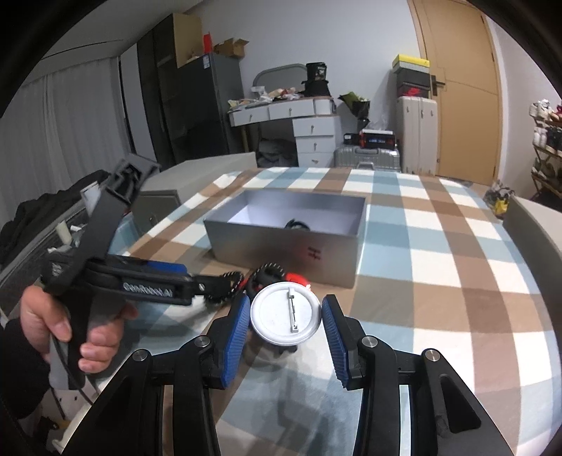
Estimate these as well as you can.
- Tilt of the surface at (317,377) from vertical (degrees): 90
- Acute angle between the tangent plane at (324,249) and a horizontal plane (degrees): 89
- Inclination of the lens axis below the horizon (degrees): 30
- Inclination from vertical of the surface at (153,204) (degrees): 2
